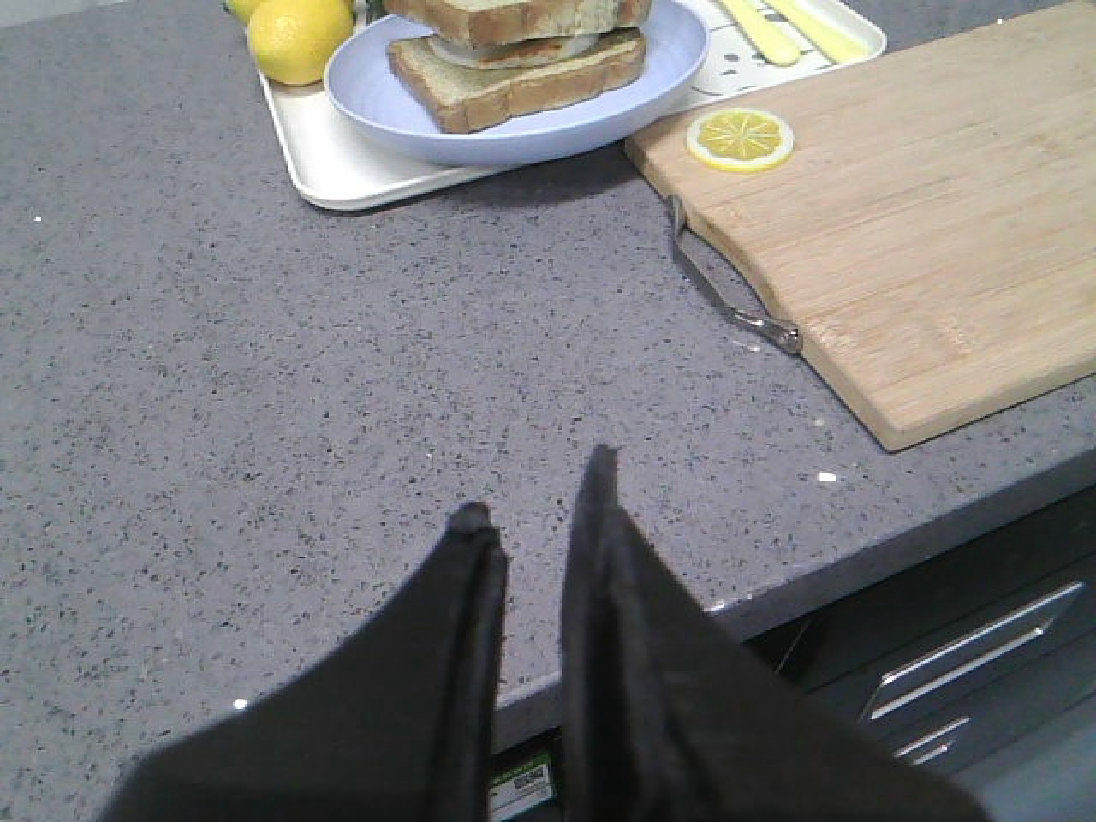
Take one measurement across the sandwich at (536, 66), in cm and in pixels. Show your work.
Actual size ~ 15.4 cm
Endpoints: (391, 66), (643, 66)
Size in the image = 643 - 391 = 252 px
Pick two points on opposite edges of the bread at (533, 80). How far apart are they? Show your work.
Actual size ~ 13.7 cm
Endpoints: (406, 87), (637, 76)
Size in the image = sqrt((637 - 406)**2 + (87 - 76)**2) = 231 px
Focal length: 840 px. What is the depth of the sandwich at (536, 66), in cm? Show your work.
Distance = focal length * actual size / size in the image = 840 * 15.4 / 252 = 51.3 cm
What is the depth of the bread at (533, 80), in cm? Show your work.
Distance = focal length * actual size / size in the image = 840 * 13.7 / 231 = 49.8 cm
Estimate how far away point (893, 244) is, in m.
0.40
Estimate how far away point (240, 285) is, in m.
0.43
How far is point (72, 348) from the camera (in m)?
0.40
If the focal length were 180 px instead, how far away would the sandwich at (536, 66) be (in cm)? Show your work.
Distance = focal length * actual size / size in the image = 180 * 15.4 / 252 = 11.0 cm
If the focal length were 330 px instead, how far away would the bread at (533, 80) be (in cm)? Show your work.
Distance = focal length * actual size / size in the image = 330 * 13.7 / 231 = 19.6 cm
